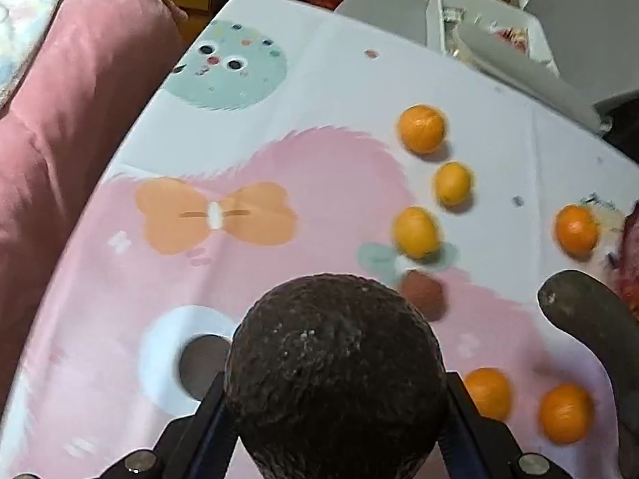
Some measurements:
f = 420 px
Q1. Is the dark avocado or the yellow fruit near [415, 233] wider in reality?
A1. the dark avocado

Q2. does moving the dark avocado to the yellow fruit near [415, 233] mean bringing it closer to the camera or farther from the camera?
A2. farther

Q3. For moving the yellow fruit near [415, 233] to the dark avocado, state the direction in the image: up or down.
A3. down

